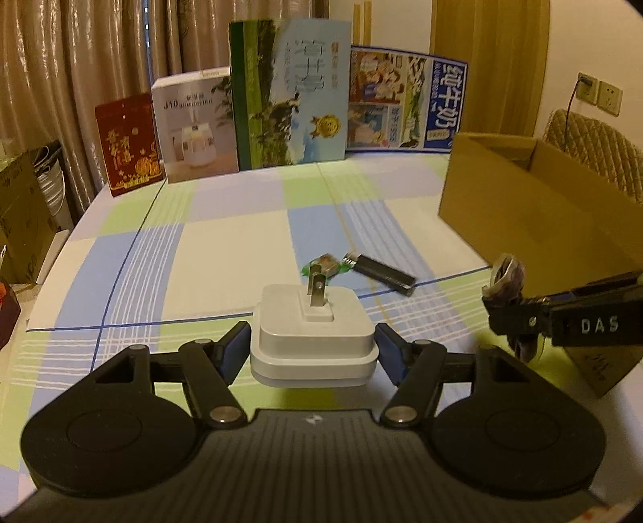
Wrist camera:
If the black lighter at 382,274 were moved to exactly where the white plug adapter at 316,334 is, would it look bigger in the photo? yes
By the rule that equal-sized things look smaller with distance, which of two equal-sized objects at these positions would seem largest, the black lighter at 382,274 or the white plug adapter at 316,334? the white plug adapter
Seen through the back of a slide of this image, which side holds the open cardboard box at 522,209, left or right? left
